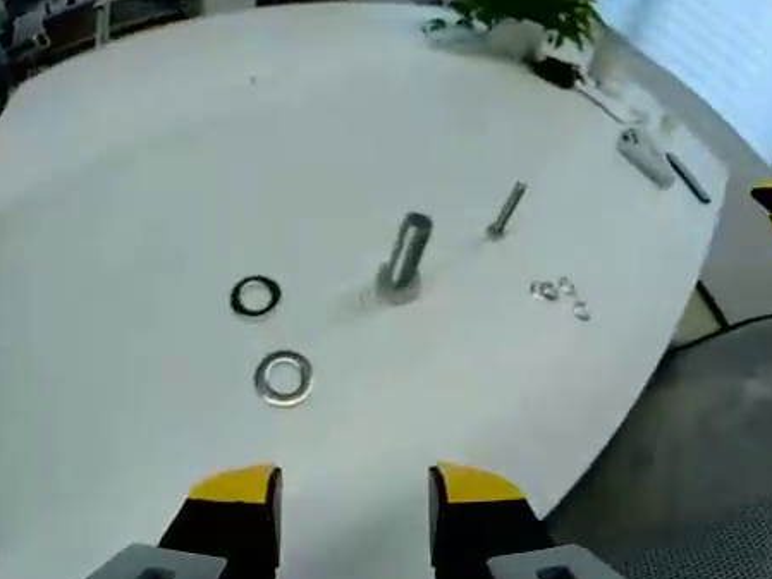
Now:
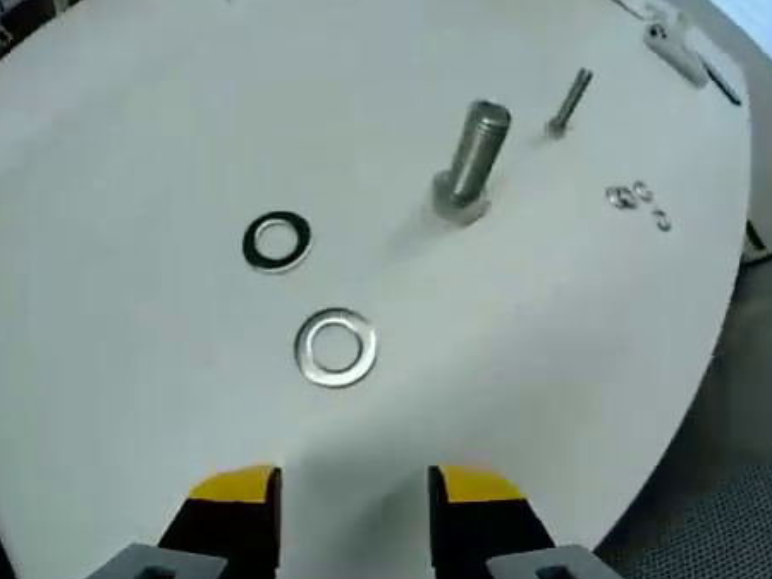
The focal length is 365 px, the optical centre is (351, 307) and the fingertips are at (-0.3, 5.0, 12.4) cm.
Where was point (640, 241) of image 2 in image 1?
[556, 329]
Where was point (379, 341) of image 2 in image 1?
[315, 378]
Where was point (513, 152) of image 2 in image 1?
[448, 250]
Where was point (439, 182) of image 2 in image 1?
[382, 270]
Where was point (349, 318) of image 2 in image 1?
[297, 360]
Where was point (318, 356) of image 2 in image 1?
[272, 383]
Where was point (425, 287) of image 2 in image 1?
[358, 346]
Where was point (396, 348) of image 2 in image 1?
[328, 385]
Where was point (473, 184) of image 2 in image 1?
[405, 275]
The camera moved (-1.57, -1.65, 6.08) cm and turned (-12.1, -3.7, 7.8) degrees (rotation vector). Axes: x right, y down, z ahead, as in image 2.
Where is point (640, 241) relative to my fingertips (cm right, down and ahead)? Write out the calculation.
In image 1: (556, 329)
Lens distortion: too large to triangulate
Estimated depth ≈ 18.6 cm
Right of the camera ≈ 19.5 cm
Down from the camera ≈ -4.5 cm
From the fingertips = (right, down, depth) - fingertips = (19.5, -4.5, 18.6) - (-0.3, 5.0, 12.4) = (19.8, -9.5, 6.2) cm
Between the fingers? no
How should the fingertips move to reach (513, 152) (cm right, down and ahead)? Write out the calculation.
In image 1: (448, 250)
Lens distortion: too large to triangulate
Estimated depth ≈ 20.7 cm
Right of the camera ≈ 10.6 cm
Down from the camera ≈ -10.2 cm
From the fingertips = (right, down, depth) - fingertips = (10.6, -10.2, 20.7) - (-0.3, 5.0, 12.4) = (10.9, -15.2, 8.3) cm
Between the fingers? no
